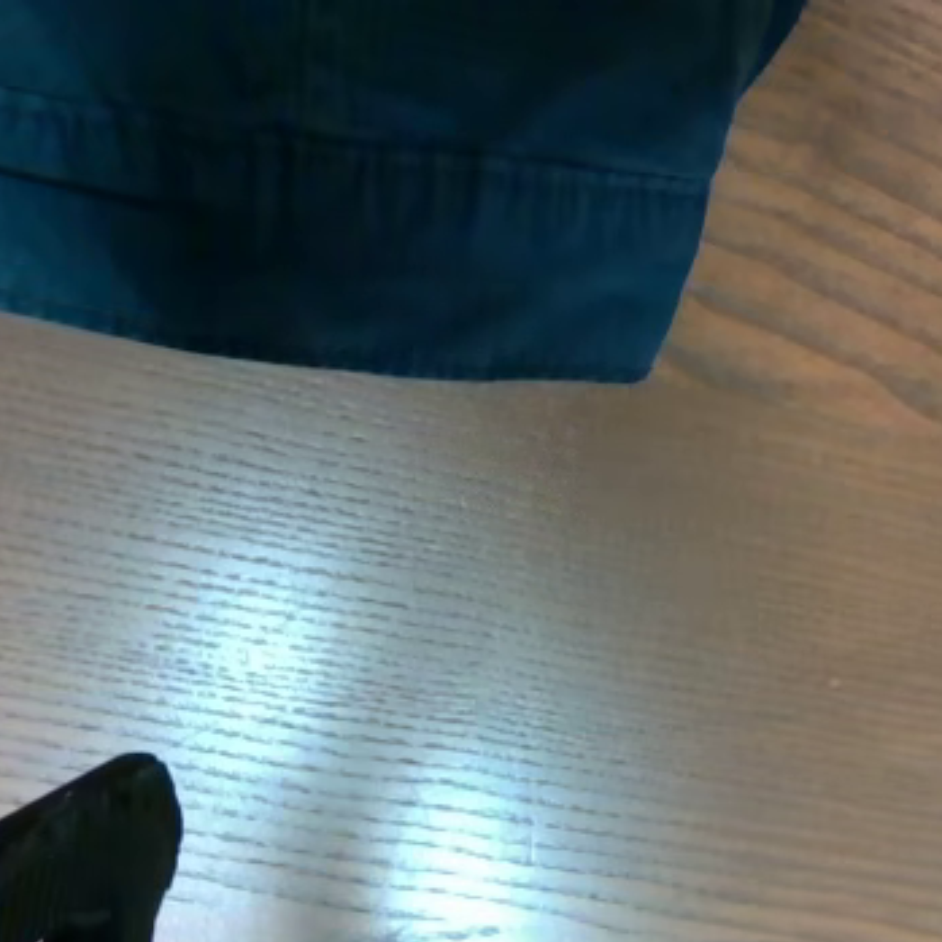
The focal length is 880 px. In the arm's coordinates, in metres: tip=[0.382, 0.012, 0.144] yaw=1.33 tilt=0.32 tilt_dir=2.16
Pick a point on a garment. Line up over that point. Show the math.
Garment: at (336, 184)
Where the gripper would land: (465, 489)
Error right in the picture: about -0.027 m
Error up in the picture: about 0.071 m
Picture right, in the arm's axes = (cos(yaw), sin(yaw)) = (cos(1.33), sin(1.33)) = (0.238, 0.971)
Picture up, in the arm's axes = (-sin(yaw), cos(yaw)) = (-0.971, 0.238)
Move = error right * picture right + error up * picture up = -0.027 * (0.238, 0.971) + 0.071 * (-0.971, 0.238) = (-0.075, -0.009) m
New position = tip + move = (0.382, 0.012) + (-0.075, -0.009) = (0.307, 0.003) m
Distance to move = sqrt((-0.075)^2 + (-0.009)^2) = 0.076 m
Lined up before the move (within 0.02 m)? 0.076 >= 0.02, so no
